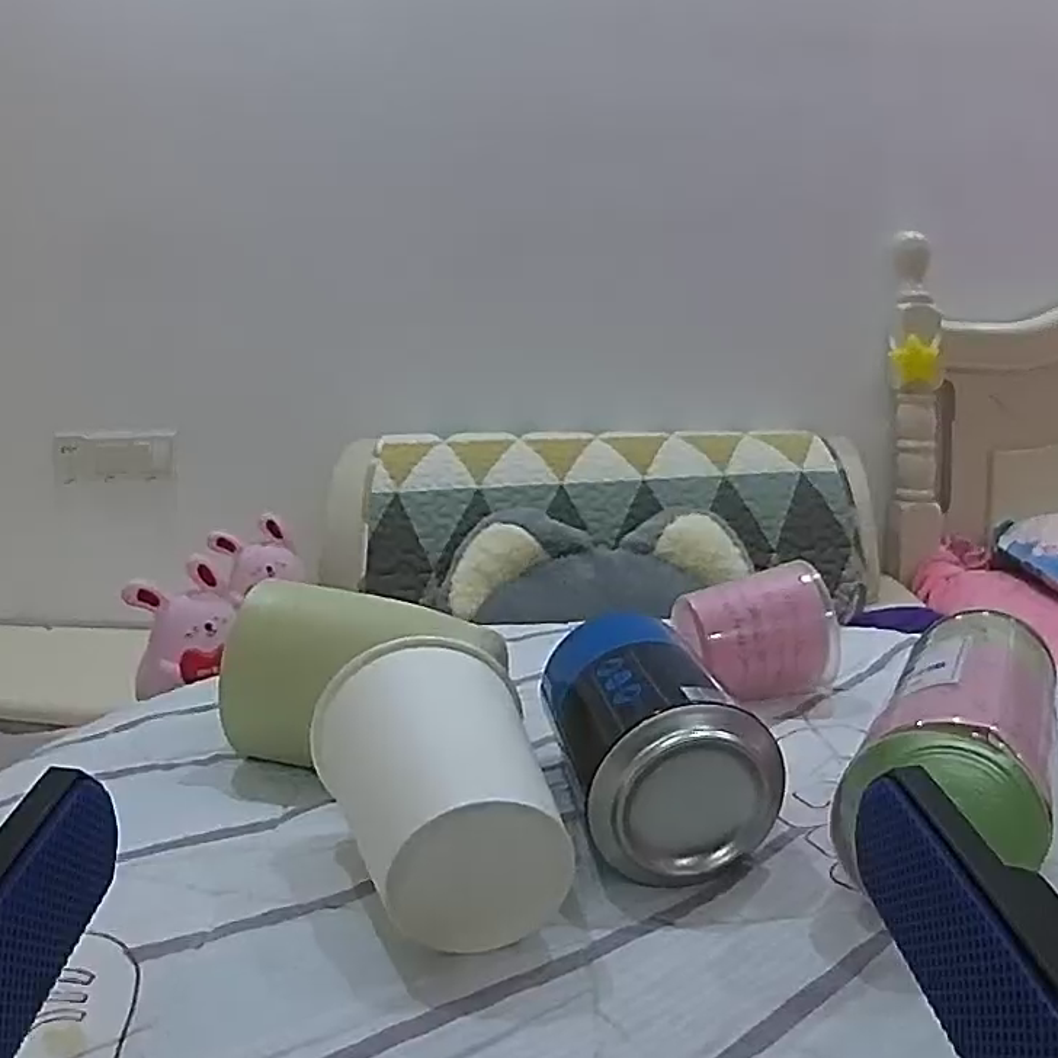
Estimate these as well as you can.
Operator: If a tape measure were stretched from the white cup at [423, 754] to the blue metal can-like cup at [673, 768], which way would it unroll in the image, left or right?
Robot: Right.
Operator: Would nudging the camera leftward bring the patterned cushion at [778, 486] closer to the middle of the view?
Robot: No.
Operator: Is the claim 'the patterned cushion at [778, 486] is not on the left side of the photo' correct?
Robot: Yes.
